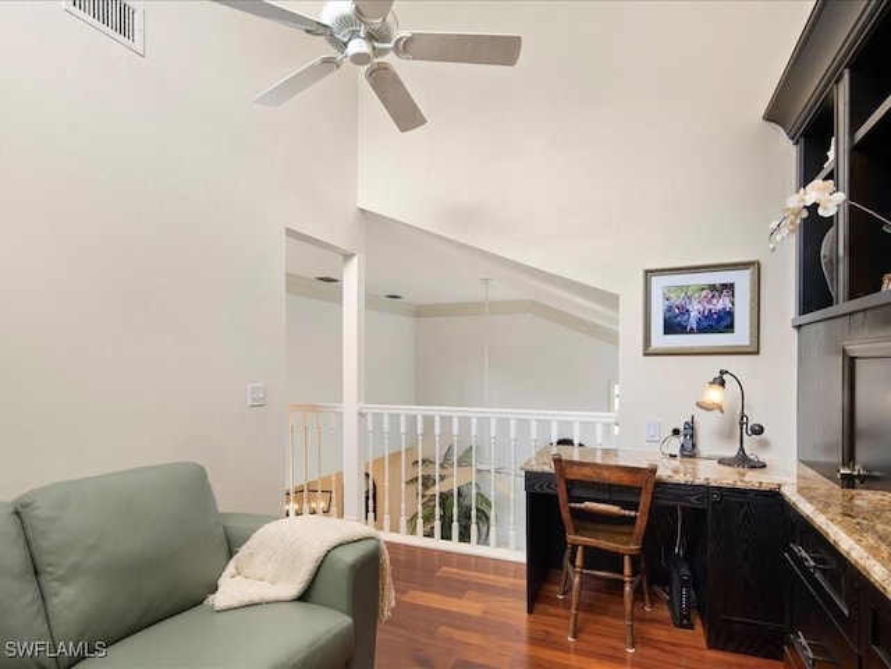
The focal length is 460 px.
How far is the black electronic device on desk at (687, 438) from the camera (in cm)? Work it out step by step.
Edges: (690, 415), (688, 457)
True size ≈ 23.4 cm
Apparent size = √((690 - 688)² + (457 - 415)²) = 42 px
Depth = focal length × true size / apparent size = 460 × 23.4 / 42 = 256.3 cm
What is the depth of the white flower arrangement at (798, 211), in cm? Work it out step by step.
Edges: (768, 238), (845, 194)
True size ≈ 30.1 cm
Apparent size = √((845 - 768)² + (238 - 194)²) = 89 px
Depth = focal length × true size / apparent size = 460 × 30.1 / 89 = 155.6 cm
